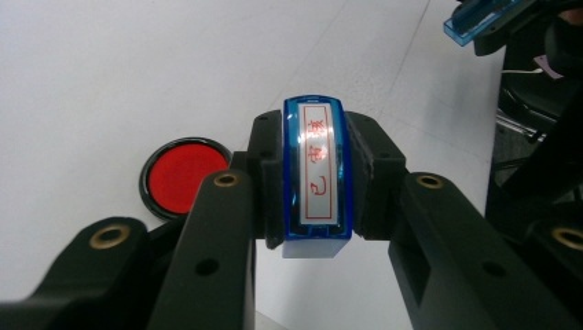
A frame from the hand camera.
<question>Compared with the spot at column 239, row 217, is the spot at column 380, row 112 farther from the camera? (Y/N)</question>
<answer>Y</answer>
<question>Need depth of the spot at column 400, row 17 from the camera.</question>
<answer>0.365 metres</answer>
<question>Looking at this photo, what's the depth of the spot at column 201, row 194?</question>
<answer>0.073 metres</answer>
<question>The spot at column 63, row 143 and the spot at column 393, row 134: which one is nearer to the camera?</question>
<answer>the spot at column 63, row 143</answer>
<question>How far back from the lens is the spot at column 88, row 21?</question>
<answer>0.297 metres</answer>
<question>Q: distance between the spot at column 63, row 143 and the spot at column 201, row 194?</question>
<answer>0.217 metres</answer>
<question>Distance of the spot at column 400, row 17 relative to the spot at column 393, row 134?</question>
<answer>0.186 metres</answer>
